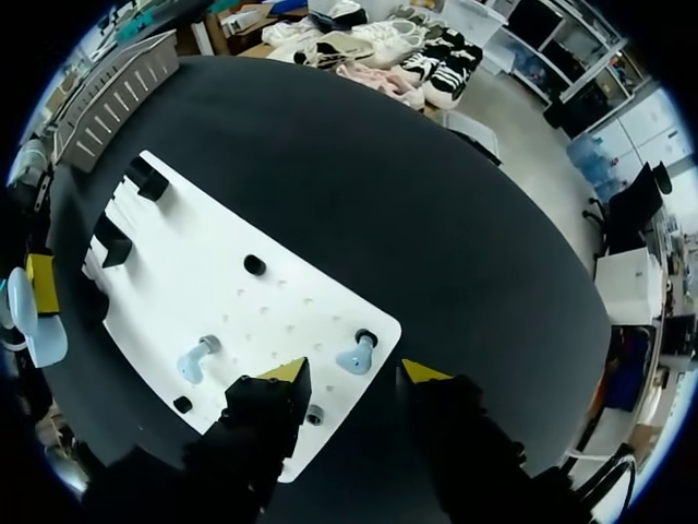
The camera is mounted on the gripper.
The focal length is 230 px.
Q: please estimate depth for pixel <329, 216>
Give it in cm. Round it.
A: 15 cm
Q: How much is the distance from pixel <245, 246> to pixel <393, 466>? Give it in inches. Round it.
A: 8 in
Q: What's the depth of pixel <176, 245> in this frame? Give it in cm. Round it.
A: 13 cm
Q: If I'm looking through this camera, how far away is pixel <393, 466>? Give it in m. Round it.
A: 0.13 m
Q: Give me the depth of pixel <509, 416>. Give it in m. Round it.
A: 0.15 m
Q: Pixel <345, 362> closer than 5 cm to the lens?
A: no
